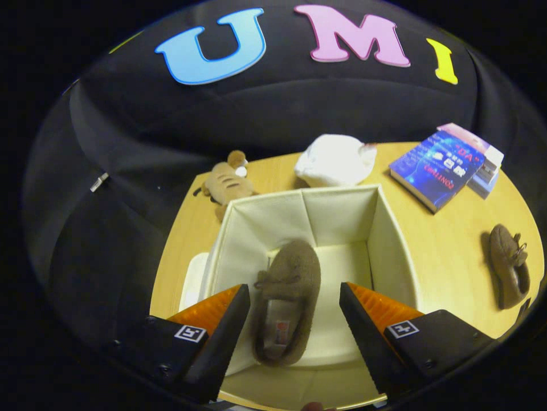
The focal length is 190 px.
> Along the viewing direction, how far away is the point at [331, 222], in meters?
Approximately 0.254 meters
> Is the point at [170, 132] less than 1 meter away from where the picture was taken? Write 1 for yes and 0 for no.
1
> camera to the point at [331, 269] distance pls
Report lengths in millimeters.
Approximately 288 millimeters
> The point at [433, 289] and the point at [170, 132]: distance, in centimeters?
Approximately 86.4 centimeters
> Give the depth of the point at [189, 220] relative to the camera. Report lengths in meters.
Approximately 0.530 meters
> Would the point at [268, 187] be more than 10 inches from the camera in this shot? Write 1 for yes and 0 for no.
1
